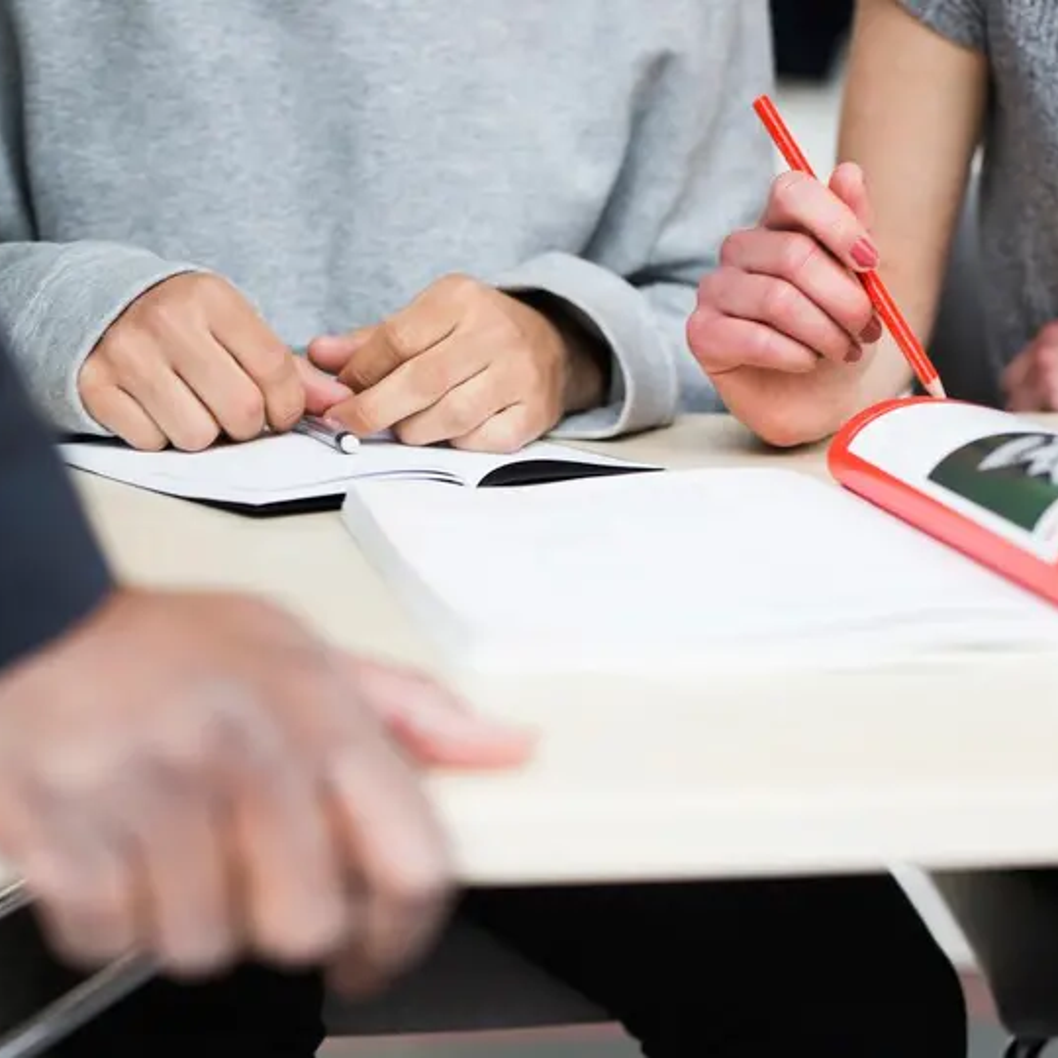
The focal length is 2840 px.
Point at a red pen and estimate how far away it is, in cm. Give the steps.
Location: (866, 277)
Edge pixels: (761, 96), (937, 398)
Apparent size = √((937 − 761)² + (398 − 96)²) = 350 px
True size ≈ 15.2 cm
Distance = focal length × true size ÷ apparent size = 2840 × 15.2 ÷ 350 = 123.3 cm
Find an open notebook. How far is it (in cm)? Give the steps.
Location: (324, 469)
Edge pixels: (71, 463), (647, 469)
Apparent size = √((647 − 71)² + (469 − 463)²) = 576 px
True size ≈ 23.6 cm
Distance = focal length × true size ÷ apparent size = 2840 × 23.6 ÷ 576 = 116.4 cm
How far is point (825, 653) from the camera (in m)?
0.913
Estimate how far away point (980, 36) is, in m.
1.541
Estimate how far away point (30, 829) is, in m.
0.747
